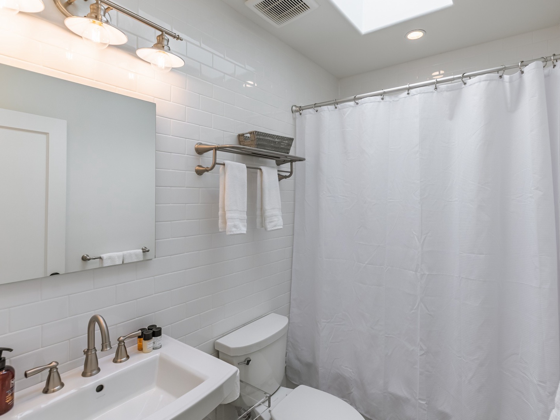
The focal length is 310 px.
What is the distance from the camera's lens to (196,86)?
159cm

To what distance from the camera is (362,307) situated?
1996 mm

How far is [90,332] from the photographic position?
1.16 m

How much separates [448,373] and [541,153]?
1247mm

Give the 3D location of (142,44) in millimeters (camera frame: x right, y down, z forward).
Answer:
(-586, -709, 1360)

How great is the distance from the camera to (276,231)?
2147mm

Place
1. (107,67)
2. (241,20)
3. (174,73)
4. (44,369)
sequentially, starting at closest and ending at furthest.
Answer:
1. (44,369)
2. (107,67)
3. (174,73)
4. (241,20)

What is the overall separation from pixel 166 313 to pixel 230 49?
4.68 ft

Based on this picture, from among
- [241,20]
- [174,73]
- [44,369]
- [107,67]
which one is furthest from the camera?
[241,20]

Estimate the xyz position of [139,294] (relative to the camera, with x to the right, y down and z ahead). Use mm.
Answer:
(-611, 368, 1388)

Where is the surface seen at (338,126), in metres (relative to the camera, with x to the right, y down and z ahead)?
(0.40, -0.57, 2.10)

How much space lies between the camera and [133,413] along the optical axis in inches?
46.2

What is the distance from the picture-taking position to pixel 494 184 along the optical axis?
1.55 metres

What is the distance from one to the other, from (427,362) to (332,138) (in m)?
1.49

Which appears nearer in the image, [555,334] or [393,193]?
[555,334]

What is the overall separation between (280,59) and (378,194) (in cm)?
111

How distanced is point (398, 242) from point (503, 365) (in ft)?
2.62

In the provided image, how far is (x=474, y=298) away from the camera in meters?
1.60

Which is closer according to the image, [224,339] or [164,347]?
[164,347]

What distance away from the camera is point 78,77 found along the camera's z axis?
1191 mm

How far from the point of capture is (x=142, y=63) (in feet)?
4.52

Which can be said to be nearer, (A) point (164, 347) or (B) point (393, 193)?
(A) point (164, 347)

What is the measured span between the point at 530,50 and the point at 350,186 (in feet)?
4.64
